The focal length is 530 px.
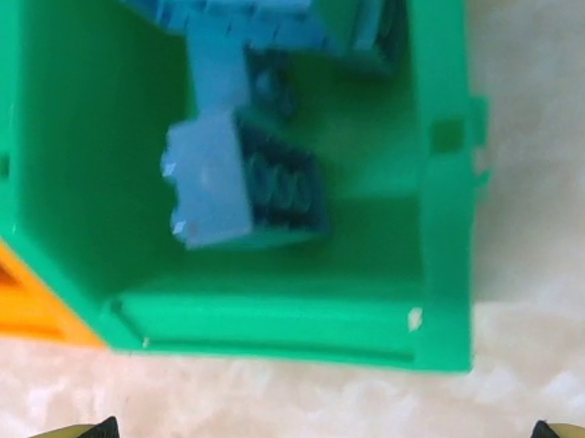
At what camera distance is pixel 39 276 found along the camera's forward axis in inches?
6.03

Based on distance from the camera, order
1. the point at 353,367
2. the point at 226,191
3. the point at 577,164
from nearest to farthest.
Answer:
the point at 226,191, the point at 577,164, the point at 353,367

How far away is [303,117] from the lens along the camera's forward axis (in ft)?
0.638

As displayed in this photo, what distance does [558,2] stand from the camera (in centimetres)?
16.7

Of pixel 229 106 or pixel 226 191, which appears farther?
pixel 229 106

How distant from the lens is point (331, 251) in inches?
7.35

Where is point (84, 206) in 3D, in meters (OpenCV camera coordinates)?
(-0.062, -0.004, 0.160)

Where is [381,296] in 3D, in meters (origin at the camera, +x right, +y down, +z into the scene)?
(0.024, 0.021, 0.141)

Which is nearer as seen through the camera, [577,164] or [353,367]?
[577,164]

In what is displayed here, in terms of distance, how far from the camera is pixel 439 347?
5.30 inches

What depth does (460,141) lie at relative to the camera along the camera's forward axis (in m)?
0.100

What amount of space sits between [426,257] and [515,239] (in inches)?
2.83

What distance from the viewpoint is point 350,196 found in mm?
186

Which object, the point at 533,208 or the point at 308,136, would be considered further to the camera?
the point at 308,136

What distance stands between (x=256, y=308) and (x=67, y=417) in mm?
134

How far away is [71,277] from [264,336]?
59 millimetres

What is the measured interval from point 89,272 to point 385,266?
3.72 inches

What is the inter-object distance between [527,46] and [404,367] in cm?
11.0

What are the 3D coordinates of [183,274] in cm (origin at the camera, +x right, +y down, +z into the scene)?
(-4.0, 2.1, 19.6)

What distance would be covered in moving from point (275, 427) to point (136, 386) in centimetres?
6.4

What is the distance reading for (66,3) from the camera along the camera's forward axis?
15.7 cm

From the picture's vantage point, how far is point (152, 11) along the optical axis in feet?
0.530

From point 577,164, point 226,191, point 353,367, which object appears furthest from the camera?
point 353,367
